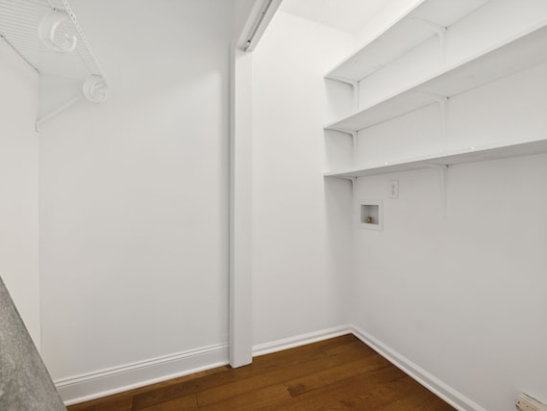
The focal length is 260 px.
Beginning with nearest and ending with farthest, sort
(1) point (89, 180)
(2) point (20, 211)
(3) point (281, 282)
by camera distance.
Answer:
1. (2) point (20, 211)
2. (1) point (89, 180)
3. (3) point (281, 282)

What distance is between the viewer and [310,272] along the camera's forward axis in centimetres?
213

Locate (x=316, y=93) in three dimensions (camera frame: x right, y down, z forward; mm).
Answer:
(363, -926, 2151)

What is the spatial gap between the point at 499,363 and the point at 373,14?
8.01 ft

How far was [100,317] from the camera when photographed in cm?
158

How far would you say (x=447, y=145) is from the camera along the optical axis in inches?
58.8

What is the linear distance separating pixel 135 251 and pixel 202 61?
1328 millimetres

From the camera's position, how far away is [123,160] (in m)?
1.62

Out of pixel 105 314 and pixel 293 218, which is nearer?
pixel 105 314

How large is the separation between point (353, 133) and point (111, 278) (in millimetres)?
2089

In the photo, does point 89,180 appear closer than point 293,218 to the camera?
Yes

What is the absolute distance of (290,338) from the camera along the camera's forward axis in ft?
6.73

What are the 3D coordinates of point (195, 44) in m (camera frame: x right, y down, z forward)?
(-0.52, -1.08, 1.77)

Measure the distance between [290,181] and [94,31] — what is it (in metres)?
1.52

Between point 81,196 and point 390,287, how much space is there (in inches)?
82.9

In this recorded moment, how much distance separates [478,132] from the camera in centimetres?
134

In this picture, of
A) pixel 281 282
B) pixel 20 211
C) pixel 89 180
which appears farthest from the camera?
pixel 281 282

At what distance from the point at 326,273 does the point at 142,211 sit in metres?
1.47

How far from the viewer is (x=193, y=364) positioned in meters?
1.77

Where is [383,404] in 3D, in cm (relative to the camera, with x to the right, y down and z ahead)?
(62, 112, 144)

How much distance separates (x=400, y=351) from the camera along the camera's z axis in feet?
5.87

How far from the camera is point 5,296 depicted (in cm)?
108
